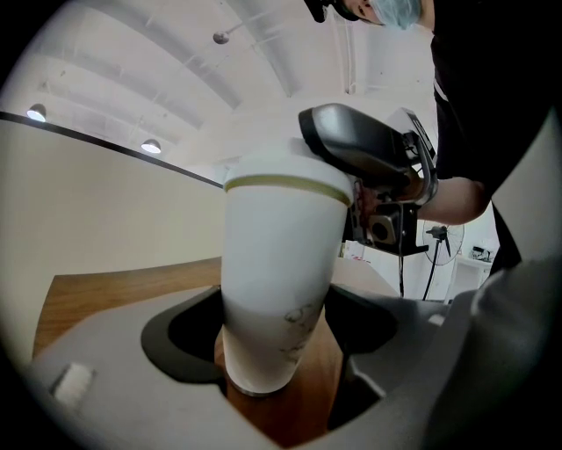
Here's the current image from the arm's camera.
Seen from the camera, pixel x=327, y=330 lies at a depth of 0.17 m.
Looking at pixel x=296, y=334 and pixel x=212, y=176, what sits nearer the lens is pixel x=296, y=334.
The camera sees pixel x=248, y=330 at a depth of 0.06 m.
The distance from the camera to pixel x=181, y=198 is 0.33 m.
